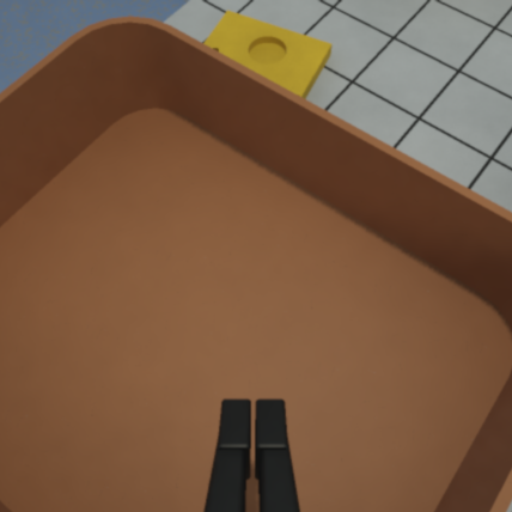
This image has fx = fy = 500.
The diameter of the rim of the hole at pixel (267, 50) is 2.4 cm.
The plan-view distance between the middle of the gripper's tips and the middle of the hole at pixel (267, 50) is 23.3 cm.
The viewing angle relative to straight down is 27 deg.
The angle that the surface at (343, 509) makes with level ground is 0 deg.
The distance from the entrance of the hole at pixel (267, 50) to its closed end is 0.5 cm.
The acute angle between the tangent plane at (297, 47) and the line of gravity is 90 deg.
